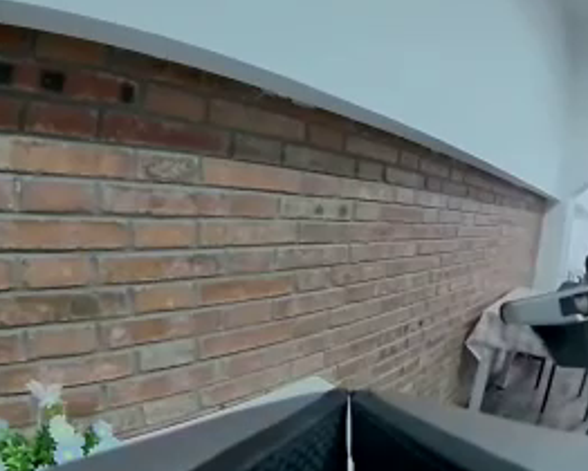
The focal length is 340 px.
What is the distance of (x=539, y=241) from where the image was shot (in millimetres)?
2359

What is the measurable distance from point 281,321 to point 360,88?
0.551 metres

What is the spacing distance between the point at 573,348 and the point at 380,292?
750 millimetres

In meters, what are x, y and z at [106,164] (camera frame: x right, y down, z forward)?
(-0.306, -0.113, 0.521)

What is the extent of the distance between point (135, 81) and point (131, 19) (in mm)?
155

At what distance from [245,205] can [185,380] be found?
0.378 m

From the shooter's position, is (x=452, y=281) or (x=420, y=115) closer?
(x=420, y=115)

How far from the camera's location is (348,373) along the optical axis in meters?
0.987

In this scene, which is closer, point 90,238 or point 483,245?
point 90,238

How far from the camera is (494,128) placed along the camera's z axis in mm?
1125

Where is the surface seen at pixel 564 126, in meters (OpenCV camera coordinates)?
(2.078, -0.855, 2.080)

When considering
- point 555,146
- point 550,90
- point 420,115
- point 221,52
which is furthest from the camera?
point 555,146

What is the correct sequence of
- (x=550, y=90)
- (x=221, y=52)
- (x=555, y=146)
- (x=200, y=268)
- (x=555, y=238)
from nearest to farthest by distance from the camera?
(x=221, y=52)
(x=200, y=268)
(x=550, y=90)
(x=555, y=146)
(x=555, y=238)

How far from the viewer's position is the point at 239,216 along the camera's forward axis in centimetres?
68.9

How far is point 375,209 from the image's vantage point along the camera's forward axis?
0.954m

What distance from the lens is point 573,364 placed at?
28.7 cm

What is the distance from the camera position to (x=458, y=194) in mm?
1283

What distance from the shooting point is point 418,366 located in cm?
127.7

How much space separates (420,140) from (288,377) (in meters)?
0.748

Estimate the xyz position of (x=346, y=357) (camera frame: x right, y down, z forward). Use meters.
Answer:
(0.152, 0.365, 0.968)

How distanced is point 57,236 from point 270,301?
17.61 inches

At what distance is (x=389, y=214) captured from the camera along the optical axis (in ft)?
3.280

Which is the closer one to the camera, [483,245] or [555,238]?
[483,245]
